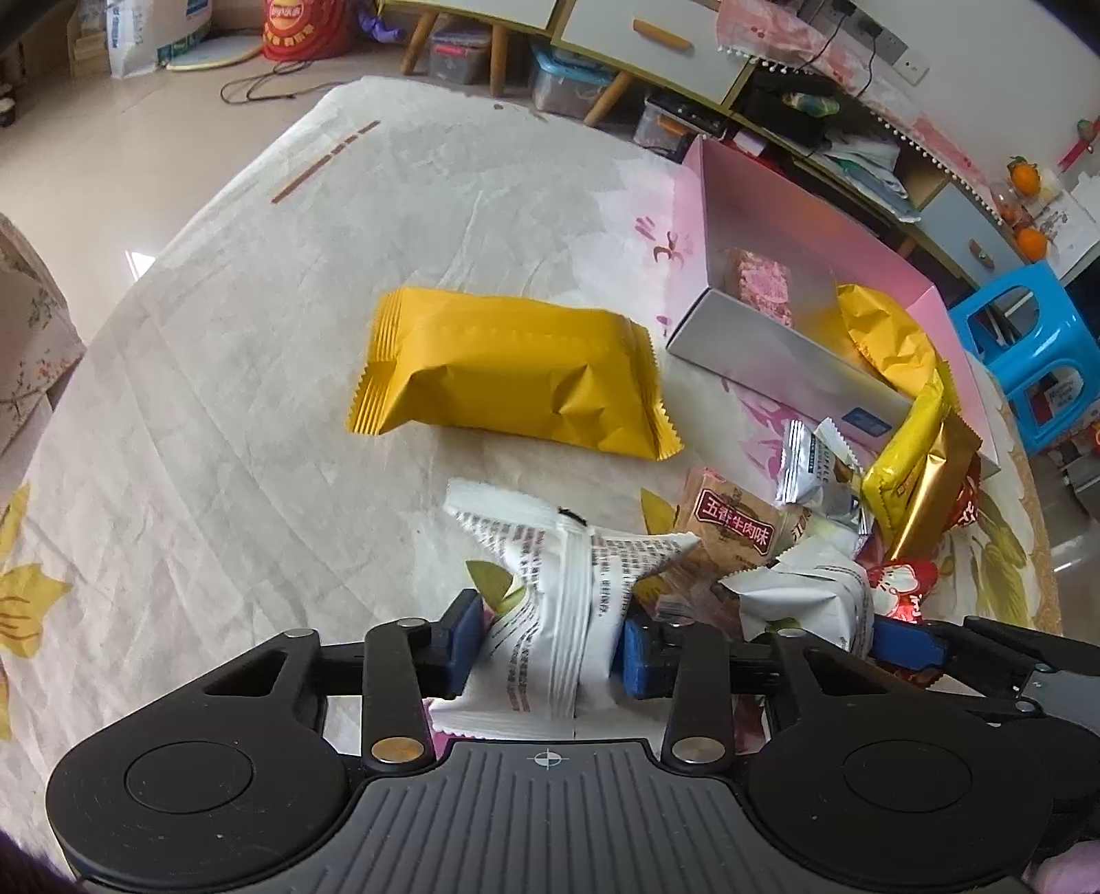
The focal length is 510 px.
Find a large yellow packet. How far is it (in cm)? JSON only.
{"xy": [529, 367], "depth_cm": 17.1}
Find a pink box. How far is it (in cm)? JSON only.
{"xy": [731, 203], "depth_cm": 34.7}
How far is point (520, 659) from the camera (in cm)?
12.2
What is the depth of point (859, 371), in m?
0.22
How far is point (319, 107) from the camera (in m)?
0.27
